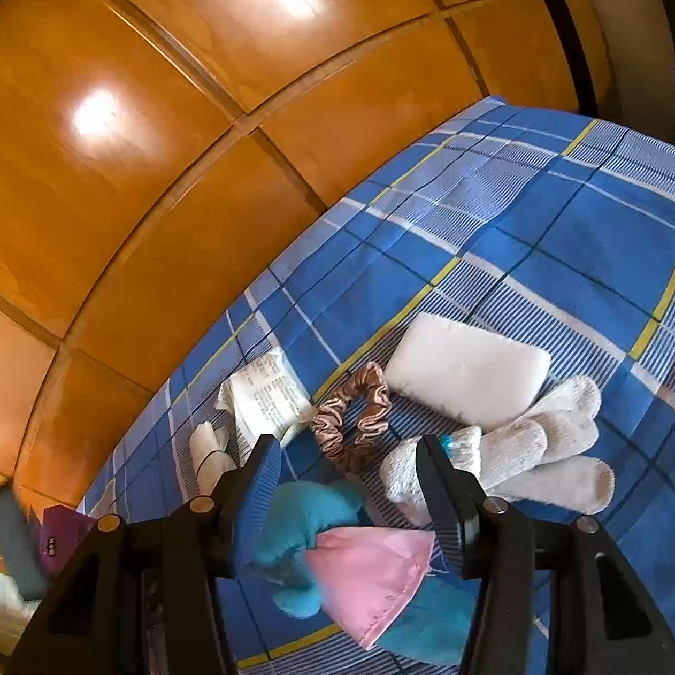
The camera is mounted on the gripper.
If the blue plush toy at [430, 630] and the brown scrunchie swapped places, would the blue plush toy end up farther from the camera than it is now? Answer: yes
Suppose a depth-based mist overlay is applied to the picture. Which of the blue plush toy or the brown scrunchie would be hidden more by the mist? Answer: the brown scrunchie
